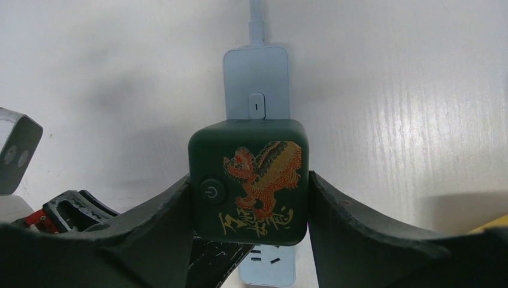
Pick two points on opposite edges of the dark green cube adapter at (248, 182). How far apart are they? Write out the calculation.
Physical span ≈ 5.3 cm
Edges: (190, 182), (308, 182)
Span in pixels = 308 − 190 = 118 px
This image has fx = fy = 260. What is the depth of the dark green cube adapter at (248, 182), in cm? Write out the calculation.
Distance from the camera = focal length × physical span ÷ span in pixels = 260 × 5.3 ÷ 118 = 11.7 cm
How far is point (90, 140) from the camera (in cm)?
26.1
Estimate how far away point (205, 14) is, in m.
0.199
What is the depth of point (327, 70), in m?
0.180
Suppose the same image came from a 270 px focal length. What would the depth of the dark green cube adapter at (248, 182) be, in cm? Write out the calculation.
Distance from the camera = focal length × physical span ÷ span in pixels = 270 × 5.3 ÷ 118 = 12.1 cm
